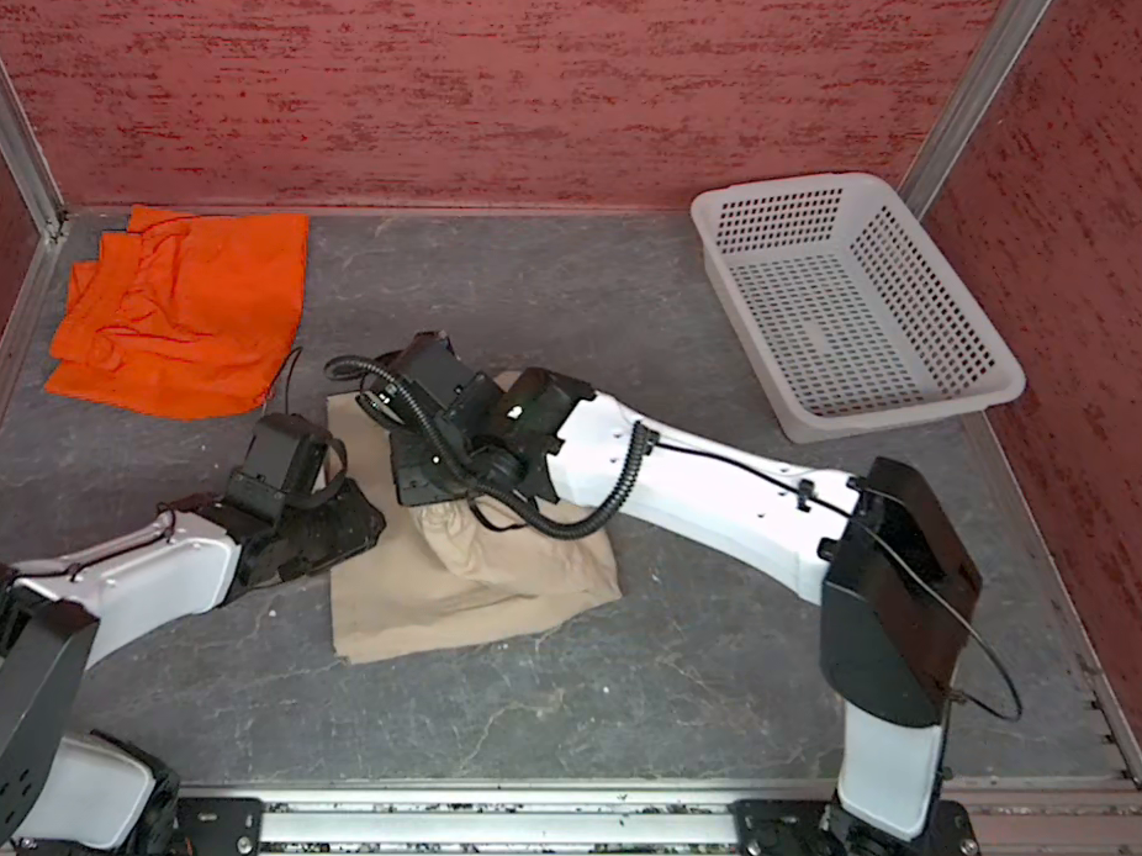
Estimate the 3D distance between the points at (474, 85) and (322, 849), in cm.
82.5
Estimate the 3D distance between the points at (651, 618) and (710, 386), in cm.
29.9
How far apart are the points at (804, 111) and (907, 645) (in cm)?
82.2
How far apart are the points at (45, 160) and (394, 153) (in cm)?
47.2
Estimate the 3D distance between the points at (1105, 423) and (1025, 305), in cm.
17.4
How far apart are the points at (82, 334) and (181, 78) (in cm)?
33.5
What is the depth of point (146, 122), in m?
1.157
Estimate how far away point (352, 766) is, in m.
0.799
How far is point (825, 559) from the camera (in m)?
0.474
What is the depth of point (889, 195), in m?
1.138
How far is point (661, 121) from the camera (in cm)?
114.8
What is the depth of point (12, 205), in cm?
120.2
